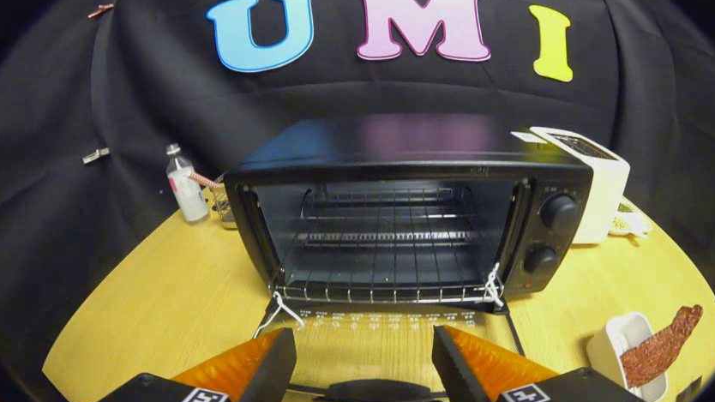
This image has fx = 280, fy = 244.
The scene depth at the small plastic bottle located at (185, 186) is 47.1 cm.
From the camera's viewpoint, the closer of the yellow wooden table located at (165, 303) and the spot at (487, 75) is the yellow wooden table located at (165, 303).
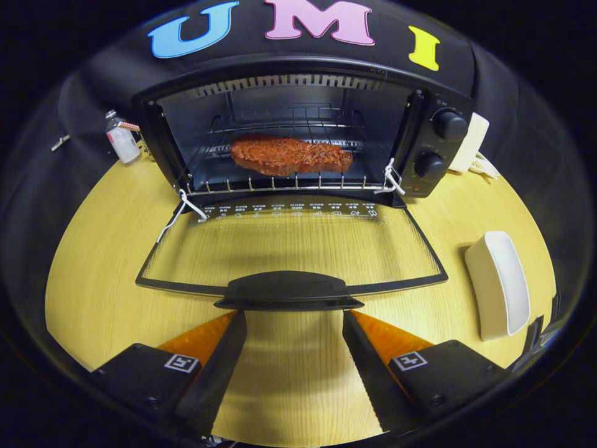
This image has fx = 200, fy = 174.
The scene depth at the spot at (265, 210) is 25.0 cm.
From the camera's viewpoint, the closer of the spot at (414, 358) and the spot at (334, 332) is the spot at (414, 358).
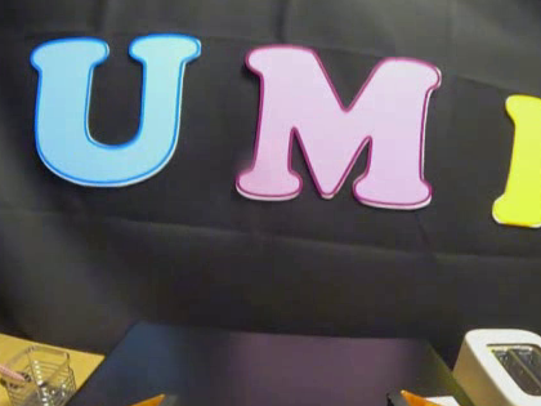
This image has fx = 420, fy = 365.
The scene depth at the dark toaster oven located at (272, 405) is 28.6 cm.
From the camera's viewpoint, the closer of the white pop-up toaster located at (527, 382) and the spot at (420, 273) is the white pop-up toaster located at (527, 382).
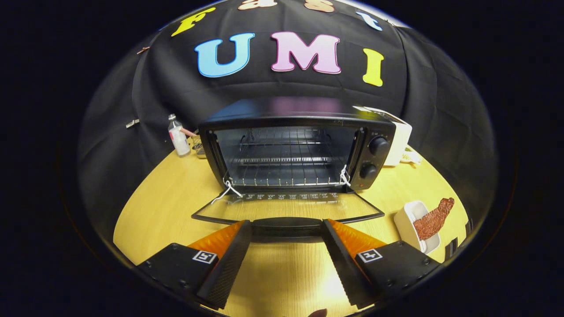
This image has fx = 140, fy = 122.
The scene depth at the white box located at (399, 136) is 31.7 cm.
